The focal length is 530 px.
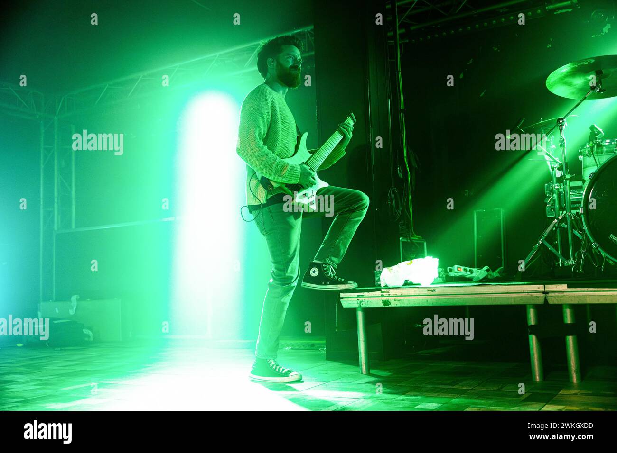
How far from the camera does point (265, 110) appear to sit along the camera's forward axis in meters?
3.32

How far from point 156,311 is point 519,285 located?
20.6 ft

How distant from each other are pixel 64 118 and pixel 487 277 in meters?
7.57

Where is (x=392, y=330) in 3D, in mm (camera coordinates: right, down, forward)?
(715, 885, 4555)

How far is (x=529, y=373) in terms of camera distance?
3.53 metres

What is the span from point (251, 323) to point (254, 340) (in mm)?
234

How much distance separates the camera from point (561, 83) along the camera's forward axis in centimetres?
493

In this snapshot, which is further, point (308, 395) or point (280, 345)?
point (280, 345)

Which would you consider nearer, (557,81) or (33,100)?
(557,81)

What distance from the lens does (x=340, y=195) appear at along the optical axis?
3555 mm

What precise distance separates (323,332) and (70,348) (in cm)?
338

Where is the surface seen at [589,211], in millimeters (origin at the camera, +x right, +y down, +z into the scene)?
(1967, -105, 3734)

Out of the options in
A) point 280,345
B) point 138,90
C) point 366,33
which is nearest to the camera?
point 366,33

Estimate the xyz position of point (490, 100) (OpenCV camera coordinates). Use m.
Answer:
(2.16, -1.50, 6.35)

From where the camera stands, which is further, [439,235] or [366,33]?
[439,235]

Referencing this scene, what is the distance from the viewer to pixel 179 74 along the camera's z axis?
7.97 meters

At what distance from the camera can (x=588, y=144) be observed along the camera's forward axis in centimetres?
508

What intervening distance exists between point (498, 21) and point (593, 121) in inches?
60.7

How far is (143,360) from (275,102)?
318 cm

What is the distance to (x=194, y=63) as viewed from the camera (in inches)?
308

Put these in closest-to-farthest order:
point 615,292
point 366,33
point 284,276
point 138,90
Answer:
point 615,292 < point 284,276 < point 366,33 < point 138,90

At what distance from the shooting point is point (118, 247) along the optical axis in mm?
8812

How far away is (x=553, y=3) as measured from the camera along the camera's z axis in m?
5.78
